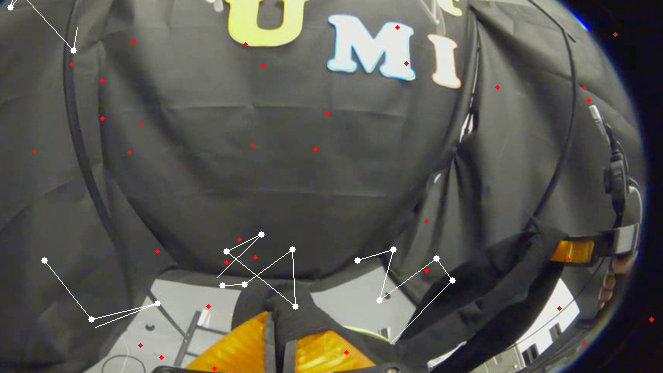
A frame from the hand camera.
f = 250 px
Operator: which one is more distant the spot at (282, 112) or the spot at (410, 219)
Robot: the spot at (410, 219)
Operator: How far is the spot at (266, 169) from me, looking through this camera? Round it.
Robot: 80 cm
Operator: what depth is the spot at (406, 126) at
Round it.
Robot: 83 cm
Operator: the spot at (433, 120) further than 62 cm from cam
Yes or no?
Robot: yes
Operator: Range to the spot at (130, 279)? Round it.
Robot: 64 cm
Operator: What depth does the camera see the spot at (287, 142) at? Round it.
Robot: 78 cm
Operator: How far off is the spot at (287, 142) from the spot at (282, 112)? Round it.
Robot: 11 cm
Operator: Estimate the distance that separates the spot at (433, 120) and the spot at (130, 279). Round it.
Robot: 133 cm
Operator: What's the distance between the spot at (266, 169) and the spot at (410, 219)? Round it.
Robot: 66 cm
